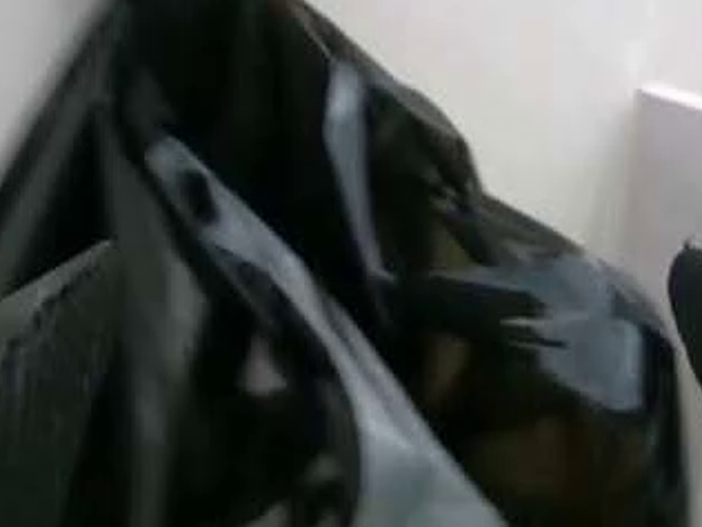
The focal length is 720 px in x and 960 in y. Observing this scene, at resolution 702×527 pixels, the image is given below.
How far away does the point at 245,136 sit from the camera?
390 millimetres

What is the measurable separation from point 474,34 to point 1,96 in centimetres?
34.9

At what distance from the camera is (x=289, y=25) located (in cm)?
38.5

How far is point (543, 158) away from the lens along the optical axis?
66.2 centimetres

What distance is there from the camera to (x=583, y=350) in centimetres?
29.3

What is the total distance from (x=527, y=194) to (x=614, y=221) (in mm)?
165

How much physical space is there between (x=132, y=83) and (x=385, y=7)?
20.3 centimetres

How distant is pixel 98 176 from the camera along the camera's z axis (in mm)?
347

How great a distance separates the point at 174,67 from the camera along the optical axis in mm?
364

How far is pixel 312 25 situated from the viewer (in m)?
0.385

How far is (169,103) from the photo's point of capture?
0.365 m

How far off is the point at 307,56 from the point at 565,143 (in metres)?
0.373

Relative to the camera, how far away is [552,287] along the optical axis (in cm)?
29.3

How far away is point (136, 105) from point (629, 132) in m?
0.553

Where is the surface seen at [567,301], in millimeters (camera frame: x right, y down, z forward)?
(88, 12, 293)

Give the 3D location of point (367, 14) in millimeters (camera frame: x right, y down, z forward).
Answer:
(12, -125, 485)

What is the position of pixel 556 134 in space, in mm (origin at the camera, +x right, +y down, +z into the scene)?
(190, -88, 666)
